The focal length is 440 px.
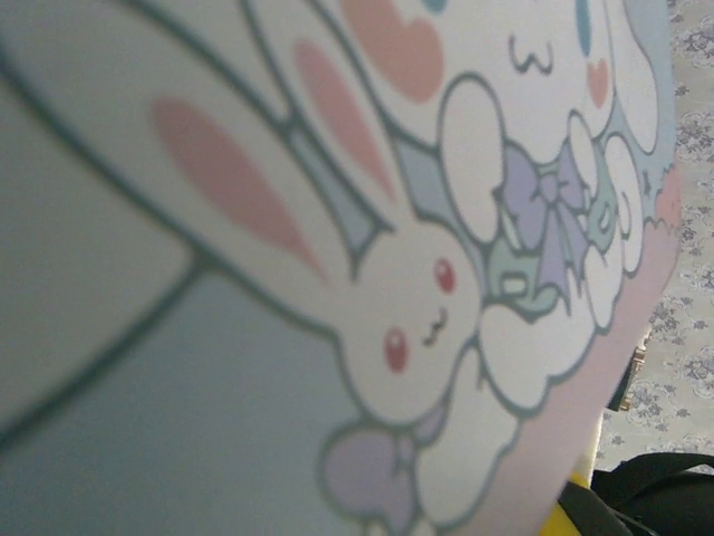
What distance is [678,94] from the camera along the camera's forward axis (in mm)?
550

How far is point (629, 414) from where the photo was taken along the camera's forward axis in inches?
22.83

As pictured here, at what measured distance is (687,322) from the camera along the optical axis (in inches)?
21.69

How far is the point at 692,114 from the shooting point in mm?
543

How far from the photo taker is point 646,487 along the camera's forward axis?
0.20m

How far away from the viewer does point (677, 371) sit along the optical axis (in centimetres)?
55.7

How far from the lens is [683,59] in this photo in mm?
546

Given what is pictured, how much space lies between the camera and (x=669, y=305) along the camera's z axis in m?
0.56

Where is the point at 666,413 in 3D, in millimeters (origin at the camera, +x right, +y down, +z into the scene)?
(395, 188, 563)

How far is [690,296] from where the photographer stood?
1.802ft
